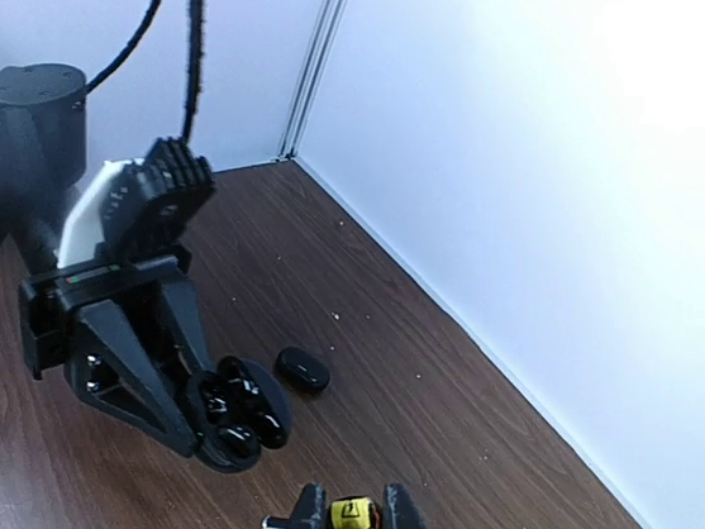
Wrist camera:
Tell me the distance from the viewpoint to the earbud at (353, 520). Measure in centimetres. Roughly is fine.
8cm

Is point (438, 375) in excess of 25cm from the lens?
yes

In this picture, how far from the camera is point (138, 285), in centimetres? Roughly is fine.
19cm

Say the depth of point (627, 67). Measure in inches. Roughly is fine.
16in

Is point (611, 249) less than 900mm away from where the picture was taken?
yes

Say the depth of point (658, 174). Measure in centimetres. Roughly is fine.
42cm

